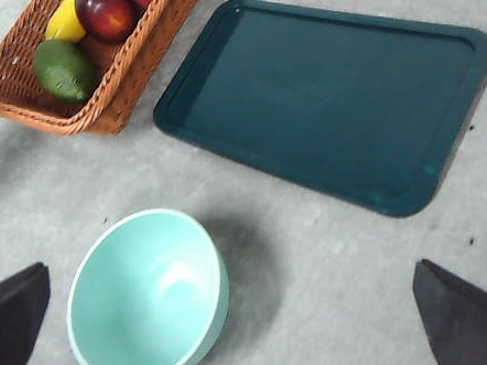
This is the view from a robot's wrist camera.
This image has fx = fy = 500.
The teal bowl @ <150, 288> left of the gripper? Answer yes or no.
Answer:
Yes
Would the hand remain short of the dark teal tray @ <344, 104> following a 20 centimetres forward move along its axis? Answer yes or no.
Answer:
Yes
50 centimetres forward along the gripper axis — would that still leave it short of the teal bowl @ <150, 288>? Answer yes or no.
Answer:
No
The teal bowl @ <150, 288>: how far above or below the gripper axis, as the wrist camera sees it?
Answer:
Down: 16.7 centimetres
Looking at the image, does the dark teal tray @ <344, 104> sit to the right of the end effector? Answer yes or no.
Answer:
Yes
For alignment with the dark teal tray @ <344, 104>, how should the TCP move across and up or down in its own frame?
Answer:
Right: 9.1 centimetres, then down: 3.3 centimetres
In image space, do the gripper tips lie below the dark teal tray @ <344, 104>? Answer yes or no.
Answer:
Yes
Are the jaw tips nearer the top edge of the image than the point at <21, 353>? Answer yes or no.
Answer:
Yes
